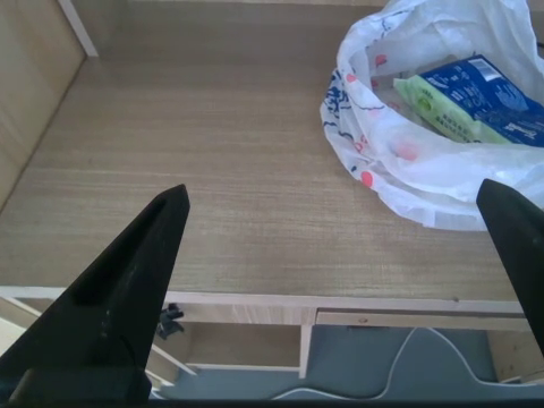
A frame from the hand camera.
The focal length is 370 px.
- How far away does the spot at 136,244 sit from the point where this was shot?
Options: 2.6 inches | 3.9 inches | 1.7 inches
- 3.9 inches
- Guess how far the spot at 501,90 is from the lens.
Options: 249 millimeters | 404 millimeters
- 404 millimeters
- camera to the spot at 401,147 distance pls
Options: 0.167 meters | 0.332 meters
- 0.332 meters
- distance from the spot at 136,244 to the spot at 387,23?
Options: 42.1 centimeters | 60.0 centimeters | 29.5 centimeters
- 42.1 centimeters
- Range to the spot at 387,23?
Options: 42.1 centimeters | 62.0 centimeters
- 42.1 centimeters
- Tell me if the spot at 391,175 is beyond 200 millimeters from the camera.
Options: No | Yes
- Yes
